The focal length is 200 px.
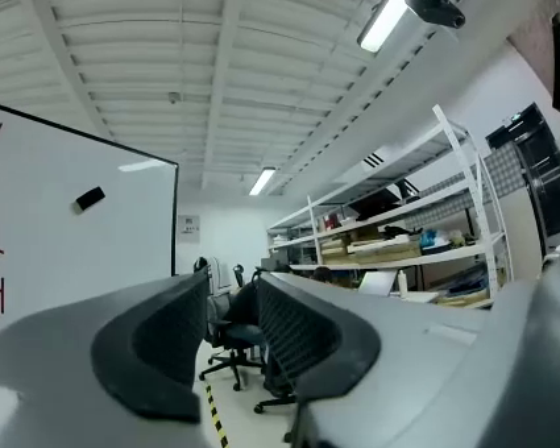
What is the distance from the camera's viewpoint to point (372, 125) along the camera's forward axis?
249.5 centimetres

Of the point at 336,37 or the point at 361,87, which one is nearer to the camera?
the point at 336,37

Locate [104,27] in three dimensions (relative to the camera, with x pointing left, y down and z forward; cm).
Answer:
(129.8, -151.0, 65.6)

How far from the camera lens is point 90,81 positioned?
1067 mm

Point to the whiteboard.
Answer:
(33, 227)

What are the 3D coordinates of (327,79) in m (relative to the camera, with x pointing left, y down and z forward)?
(-0.606, -1.538, 1.863)

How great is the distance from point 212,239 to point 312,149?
2665mm

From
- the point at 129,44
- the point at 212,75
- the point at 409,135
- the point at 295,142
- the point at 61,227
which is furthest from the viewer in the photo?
the point at 409,135

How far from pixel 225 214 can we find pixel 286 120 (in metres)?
2.492

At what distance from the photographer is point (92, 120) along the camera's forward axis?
140.8cm

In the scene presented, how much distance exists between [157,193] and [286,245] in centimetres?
311.5

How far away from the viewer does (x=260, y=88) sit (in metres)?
1.847

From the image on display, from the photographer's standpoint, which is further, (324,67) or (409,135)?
(409,135)

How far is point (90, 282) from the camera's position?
0.528m

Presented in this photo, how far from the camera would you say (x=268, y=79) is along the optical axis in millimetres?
1732

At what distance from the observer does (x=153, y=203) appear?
78.9cm

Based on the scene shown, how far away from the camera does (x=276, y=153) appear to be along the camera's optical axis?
3.363 m

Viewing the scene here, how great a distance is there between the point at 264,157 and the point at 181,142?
1.499m
